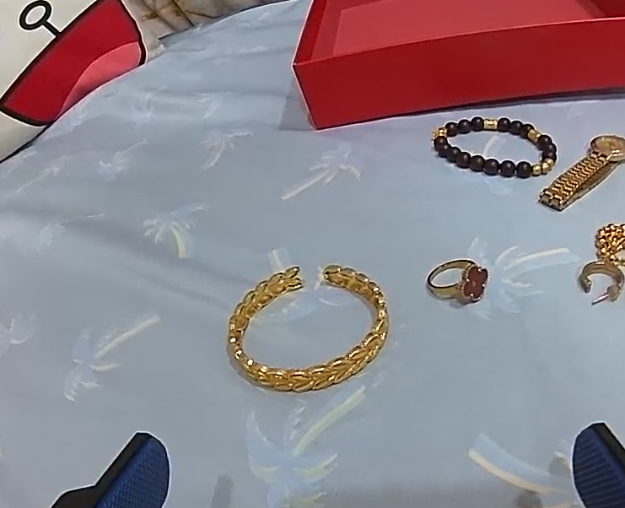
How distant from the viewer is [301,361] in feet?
0.599

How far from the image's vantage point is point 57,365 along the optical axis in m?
0.211

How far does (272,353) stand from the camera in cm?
18.9

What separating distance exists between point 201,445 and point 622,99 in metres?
0.310

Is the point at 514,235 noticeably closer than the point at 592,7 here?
Yes

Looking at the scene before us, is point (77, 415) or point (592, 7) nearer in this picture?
point (77, 415)

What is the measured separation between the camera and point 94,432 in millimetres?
177

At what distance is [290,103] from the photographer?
0.369 meters

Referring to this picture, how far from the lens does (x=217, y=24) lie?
0.544 m

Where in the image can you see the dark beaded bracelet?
(495, 147)

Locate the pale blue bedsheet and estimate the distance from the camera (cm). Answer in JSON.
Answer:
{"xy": [46, 259], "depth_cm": 28.4}

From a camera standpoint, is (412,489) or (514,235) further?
(514,235)

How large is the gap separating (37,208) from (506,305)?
1.077 ft

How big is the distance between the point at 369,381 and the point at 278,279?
0.065 metres

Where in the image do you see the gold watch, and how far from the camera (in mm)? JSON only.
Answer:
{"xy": [588, 170], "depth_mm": 227}

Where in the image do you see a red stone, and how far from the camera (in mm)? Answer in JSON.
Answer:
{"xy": [457, 282], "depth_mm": 195}

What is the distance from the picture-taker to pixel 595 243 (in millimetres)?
192

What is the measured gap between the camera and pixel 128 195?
12.69 inches

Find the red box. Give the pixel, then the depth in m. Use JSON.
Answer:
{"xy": [485, 73], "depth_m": 0.285}

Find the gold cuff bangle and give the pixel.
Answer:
(308,331)

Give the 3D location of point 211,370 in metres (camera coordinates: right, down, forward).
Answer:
(-0.038, 0.043, 0.189)

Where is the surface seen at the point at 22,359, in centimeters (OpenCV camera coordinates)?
(-14.3, 4.8, 22.1)

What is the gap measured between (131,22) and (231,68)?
0.647 feet
